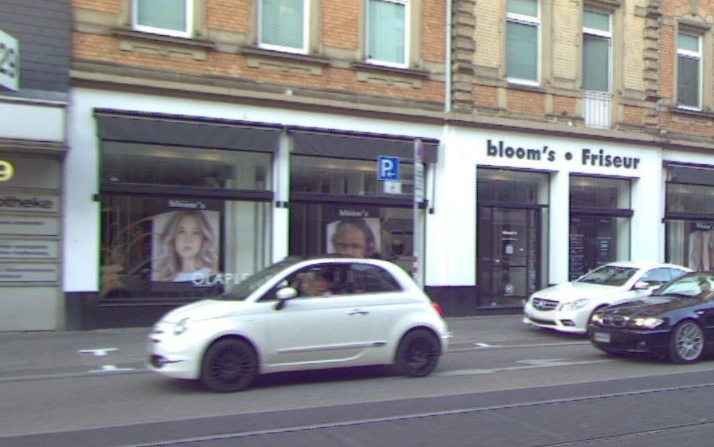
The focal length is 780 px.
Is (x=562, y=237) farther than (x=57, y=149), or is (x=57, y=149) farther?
(x=562, y=237)

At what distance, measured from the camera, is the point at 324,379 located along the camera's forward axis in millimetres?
9410

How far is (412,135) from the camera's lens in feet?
48.8

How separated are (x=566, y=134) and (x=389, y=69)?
470cm

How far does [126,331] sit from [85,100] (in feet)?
13.4

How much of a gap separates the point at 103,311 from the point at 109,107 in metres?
3.48

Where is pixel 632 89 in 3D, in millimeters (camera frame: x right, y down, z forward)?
(7053, -3325, 19359)

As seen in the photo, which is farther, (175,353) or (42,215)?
(42,215)

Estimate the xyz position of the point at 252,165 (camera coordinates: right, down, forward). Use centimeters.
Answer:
(-223, -124, 1818)

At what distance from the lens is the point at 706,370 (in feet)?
28.7

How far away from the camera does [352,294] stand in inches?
377

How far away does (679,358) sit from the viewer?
404 inches

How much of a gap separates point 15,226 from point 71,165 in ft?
4.39

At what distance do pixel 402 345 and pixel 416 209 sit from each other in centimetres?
822

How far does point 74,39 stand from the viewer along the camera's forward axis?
15.0 metres

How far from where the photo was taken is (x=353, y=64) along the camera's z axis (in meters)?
16.9

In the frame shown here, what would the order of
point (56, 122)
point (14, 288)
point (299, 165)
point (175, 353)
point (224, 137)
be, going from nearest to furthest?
point (175, 353), point (56, 122), point (14, 288), point (224, 137), point (299, 165)

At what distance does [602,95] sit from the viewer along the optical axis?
19287mm

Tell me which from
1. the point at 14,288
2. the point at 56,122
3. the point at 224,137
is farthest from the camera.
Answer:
the point at 224,137

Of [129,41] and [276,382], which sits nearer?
[276,382]

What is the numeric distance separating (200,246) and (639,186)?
35.6 feet

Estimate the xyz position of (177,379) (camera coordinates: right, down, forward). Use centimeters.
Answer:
(-206, 177, 971)

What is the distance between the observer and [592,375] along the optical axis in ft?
28.0
